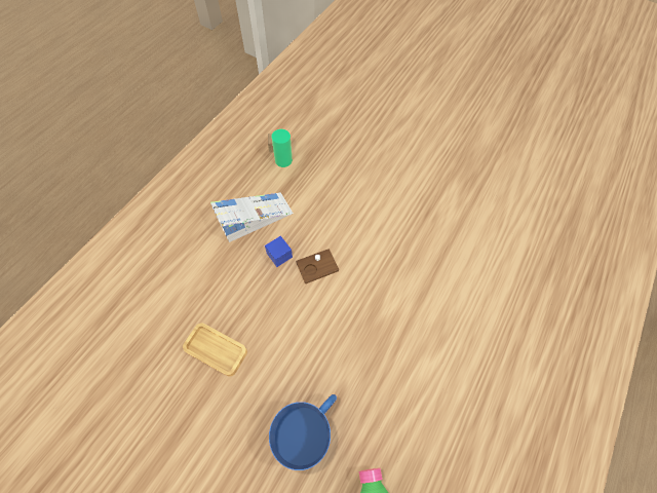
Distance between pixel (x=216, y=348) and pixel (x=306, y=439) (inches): 8 inches
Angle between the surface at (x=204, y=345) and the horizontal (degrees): 0 deg
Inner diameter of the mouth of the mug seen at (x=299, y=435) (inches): 3 inches
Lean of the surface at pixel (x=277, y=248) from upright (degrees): 90 deg
